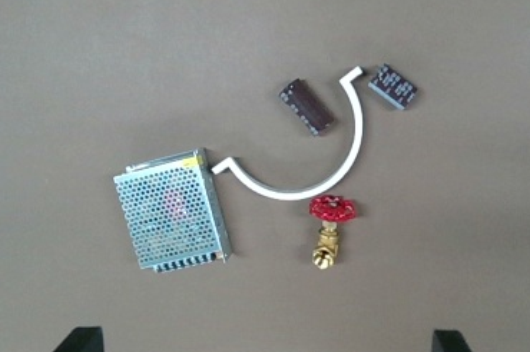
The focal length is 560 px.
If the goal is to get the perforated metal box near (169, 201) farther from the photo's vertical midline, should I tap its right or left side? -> right
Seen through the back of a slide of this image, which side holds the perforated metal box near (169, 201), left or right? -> right
